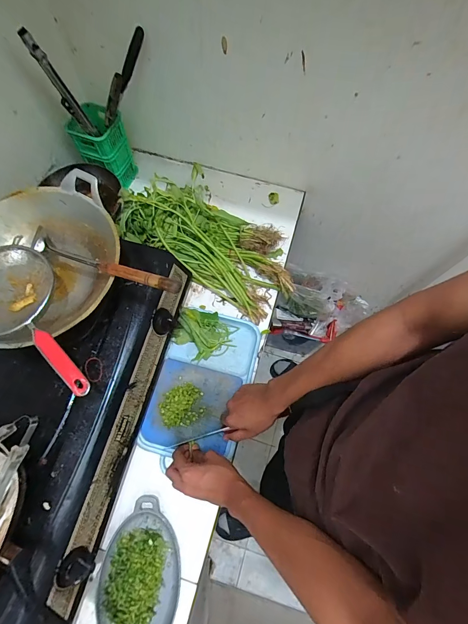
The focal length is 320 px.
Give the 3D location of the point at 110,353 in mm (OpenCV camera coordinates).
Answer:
(-224, 76, 583)

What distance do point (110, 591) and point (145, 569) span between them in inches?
2.60

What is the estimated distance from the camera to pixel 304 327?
1.226 meters

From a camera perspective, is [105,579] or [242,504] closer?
[242,504]

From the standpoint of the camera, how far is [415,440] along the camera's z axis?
0.309m

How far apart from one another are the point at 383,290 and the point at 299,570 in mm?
1005

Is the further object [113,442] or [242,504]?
[113,442]

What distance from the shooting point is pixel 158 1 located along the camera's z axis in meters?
0.570

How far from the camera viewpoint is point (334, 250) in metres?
1.052

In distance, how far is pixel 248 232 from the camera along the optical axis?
0.780m

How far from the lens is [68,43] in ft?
2.305

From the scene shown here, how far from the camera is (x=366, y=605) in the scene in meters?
0.299

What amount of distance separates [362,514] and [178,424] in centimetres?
38.9

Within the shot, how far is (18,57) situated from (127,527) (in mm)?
905

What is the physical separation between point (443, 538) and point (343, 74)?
728mm

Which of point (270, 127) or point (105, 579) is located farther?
point (270, 127)

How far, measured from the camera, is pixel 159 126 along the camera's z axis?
0.842m

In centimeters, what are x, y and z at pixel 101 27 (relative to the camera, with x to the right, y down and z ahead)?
(-27.2, -58.4, 65.8)

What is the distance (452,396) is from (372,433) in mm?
88

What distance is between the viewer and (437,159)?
0.689 m

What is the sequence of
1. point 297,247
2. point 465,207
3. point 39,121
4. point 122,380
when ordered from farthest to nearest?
point 297,247
point 465,207
point 39,121
point 122,380

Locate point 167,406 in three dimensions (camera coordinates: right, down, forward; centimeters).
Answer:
(-13.2, 18.7, 63.2)

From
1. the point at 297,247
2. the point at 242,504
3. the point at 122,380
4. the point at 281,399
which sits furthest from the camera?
the point at 297,247
